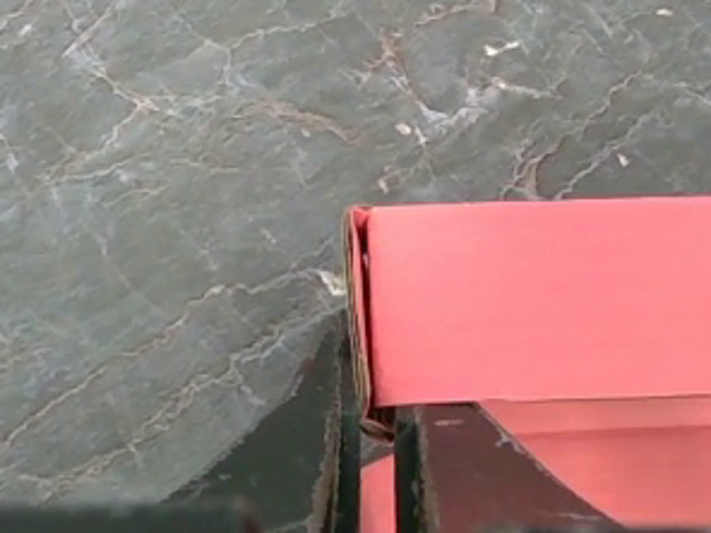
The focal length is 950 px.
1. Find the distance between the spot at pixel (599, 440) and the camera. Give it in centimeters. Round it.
17 centimeters, roughly.
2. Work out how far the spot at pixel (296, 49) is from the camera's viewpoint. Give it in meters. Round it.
Depth: 0.23 meters.
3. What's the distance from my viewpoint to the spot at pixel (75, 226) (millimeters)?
Roughly 216 millimeters from the viewpoint.
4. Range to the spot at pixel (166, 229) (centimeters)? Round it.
Its depth is about 22 centimeters.
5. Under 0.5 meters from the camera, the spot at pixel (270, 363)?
yep
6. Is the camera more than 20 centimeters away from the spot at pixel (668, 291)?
nope
